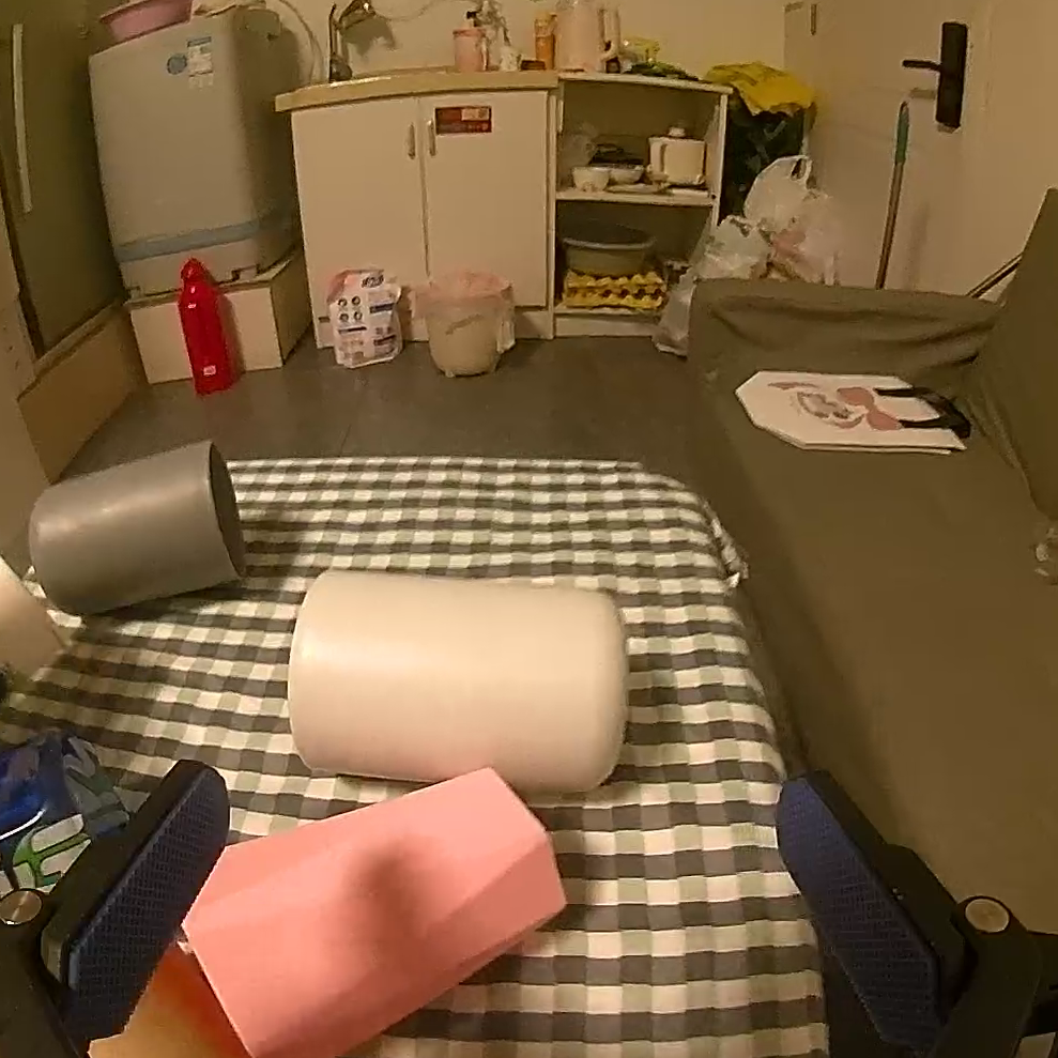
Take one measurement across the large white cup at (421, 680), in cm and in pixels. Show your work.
Real size ≈ 10.2 cm
Edges: (288, 673), (626, 692)
Size in pixels = √((626 − 288)² + (692 − 673)²) = 339 px
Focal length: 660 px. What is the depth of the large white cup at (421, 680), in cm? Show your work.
Depth = focal length × real size ÷ size in pixels = 660 × 10.2 ÷ 339 = 19.9 cm
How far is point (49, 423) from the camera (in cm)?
133.8
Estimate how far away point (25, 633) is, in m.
0.203
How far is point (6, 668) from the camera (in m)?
0.196
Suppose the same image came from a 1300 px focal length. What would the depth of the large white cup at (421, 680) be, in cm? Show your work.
Depth = focal length × real size ÷ size in pixels = 1300 × 10.2 ÷ 339 = 39.1 cm
